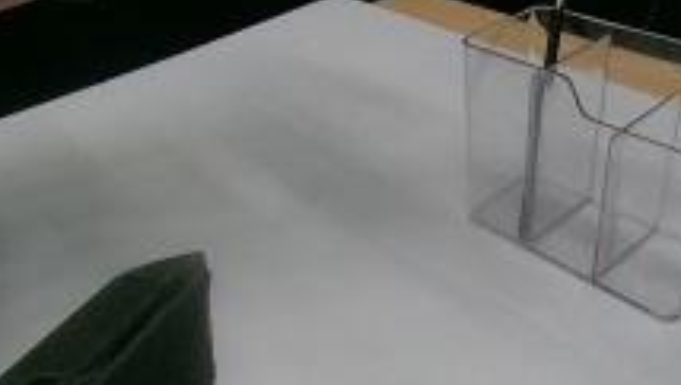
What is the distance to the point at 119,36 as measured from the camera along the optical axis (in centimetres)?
96.8

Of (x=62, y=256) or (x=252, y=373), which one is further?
(x=62, y=256)

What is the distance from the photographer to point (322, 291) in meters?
0.34

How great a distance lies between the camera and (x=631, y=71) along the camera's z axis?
31.7cm

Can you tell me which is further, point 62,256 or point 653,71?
point 62,256

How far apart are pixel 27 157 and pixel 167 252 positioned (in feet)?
0.57

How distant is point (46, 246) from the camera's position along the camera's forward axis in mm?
407

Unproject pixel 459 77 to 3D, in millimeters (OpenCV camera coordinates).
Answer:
(90, -85, 523)

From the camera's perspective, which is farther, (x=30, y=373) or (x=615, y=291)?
(x=615, y=291)

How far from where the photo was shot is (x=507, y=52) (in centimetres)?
34.1

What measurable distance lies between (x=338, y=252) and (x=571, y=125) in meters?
0.14

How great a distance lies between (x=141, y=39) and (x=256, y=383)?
78.4 centimetres

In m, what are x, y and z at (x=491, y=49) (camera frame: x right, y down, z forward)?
(0.073, -0.068, 0.335)

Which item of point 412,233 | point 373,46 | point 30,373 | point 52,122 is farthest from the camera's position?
point 373,46

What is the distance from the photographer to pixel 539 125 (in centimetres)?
30.4

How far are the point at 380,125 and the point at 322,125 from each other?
4.0cm

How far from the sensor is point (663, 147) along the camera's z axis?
0.26 m

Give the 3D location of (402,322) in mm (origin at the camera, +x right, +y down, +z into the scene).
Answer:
(29, 61, 318)

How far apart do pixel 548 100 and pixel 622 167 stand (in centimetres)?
4.2

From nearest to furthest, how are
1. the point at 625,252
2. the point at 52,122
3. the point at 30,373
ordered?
the point at 30,373, the point at 625,252, the point at 52,122

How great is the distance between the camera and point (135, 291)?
83 millimetres

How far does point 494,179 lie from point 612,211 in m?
0.07

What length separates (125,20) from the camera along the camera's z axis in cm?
96.9
